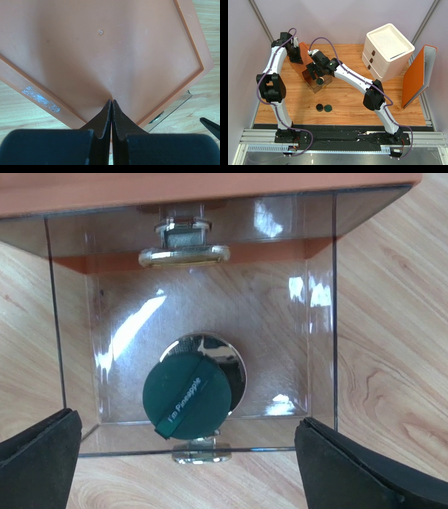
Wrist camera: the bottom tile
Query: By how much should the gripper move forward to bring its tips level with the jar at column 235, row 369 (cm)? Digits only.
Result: 6.8
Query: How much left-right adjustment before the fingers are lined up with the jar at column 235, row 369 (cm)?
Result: right: 2.8
